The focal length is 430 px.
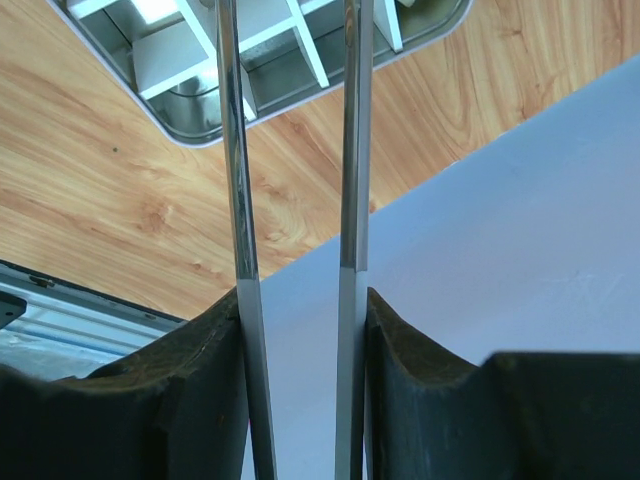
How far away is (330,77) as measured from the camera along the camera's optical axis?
0.783 feet

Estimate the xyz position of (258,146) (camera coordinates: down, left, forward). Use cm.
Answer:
(-7.2, 4.7, 33.2)

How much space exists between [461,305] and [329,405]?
6.58 inches

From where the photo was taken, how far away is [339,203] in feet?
1.358

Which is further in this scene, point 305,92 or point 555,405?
point 305,92

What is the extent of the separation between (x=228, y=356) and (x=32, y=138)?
0.847 feet

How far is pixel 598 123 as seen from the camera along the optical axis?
41.8cm

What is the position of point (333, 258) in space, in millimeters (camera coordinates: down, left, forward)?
(21, -16, 494)

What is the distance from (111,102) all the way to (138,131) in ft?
0.087

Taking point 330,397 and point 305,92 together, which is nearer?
point 305,92

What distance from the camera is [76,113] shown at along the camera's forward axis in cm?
27.1

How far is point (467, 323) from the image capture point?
0.406 meters

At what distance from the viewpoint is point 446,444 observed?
4.7 cm

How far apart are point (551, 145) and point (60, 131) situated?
0.436 metres

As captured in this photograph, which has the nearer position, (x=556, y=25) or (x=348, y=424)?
(x=348, y=424)

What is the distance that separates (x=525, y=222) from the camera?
416mm

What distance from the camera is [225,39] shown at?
106mm

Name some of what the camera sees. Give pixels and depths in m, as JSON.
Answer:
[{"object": "divided tin box", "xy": [167, 128], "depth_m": 0.232}]
